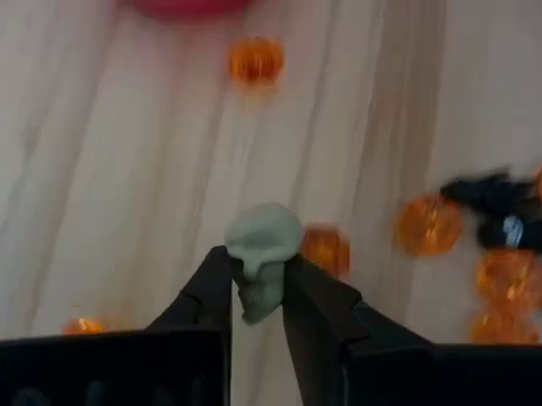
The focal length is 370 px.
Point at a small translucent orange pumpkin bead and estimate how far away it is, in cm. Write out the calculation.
Pixel: (501, 327)
Endpoints: (472, 326), (537, 327)
Size in the image = √((537 − 472)² + (327 − 326)²) = 65 px
Physical size ≈ 2.3 cm
Distance from the camera = focal length × physical size ÷ size in the image = 370 × 2.3 ÷ 65 = 13.1 cm
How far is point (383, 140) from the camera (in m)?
0.15
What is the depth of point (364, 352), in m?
0.06
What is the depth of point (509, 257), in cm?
13.5
